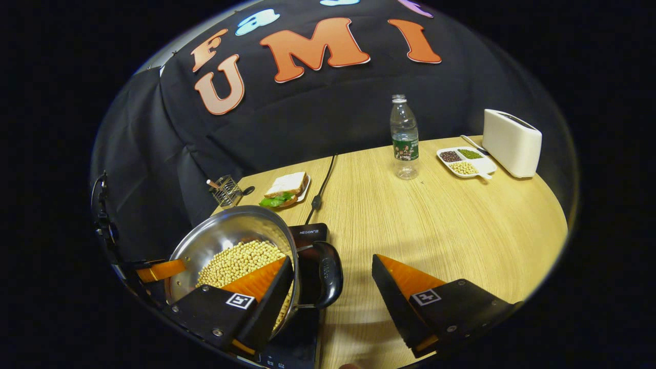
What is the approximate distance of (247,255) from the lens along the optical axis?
21.4 centimetres

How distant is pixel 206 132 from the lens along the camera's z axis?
60.0cm

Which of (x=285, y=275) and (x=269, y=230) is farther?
(x=269, y=230)

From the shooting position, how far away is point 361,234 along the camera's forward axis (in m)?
0.290

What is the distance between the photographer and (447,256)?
18.8cm

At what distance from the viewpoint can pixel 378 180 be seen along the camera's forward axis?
0.411 meters

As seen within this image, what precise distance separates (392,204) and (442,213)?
0.109 meters

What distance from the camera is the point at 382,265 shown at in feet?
0.385

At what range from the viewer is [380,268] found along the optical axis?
119 millimetres

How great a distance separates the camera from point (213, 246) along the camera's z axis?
23.0 centimetres

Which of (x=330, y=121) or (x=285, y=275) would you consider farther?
(x=330, y=121)

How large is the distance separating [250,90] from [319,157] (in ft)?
1.469

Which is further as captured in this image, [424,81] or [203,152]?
[203,152]

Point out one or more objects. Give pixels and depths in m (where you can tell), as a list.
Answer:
- pot (230, 236): 0.245 m
- white box (511, 142)
- beans (236, 259): 0.212 m
- wooden table (451, 225): 0.229 m
- cooktop (307, 233): 0.257 m
- plate (303, 195): 0.420 m

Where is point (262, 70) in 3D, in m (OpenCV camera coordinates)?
(-0.256, -0.511, 0.430)

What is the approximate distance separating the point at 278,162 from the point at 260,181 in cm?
16.9

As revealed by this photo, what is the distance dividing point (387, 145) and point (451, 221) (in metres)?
0.454

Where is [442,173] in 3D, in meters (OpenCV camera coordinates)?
(0.290, -0.044, 0.348)
